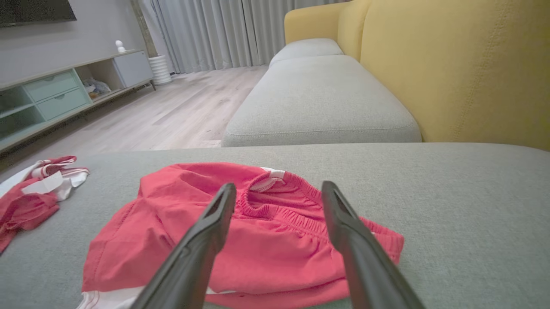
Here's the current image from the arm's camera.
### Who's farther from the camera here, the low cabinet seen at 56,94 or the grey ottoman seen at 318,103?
low cabinet

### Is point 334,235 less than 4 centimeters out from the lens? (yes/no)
no

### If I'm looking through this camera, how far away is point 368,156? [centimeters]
36.2

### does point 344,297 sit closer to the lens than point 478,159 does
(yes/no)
yes

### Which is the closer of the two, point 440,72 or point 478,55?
point 478,55

